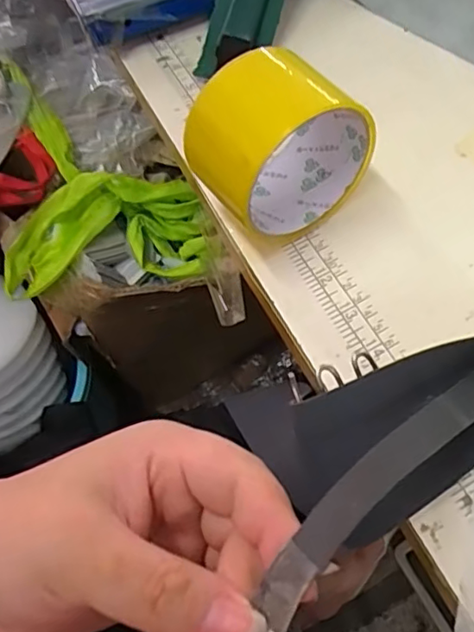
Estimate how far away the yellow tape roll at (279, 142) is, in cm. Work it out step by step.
Endpoints: (203, 86), (346, 198)
Real span ≈ 9.9 cm
Span in pixels = √((346 − 203)² + (198 − 86)²) = 182 px
Focal length ≈ 560 px
Distance from the camera = focal length × real span / span in pixels = 560 × 9.9 / 182 = 30.5 cm
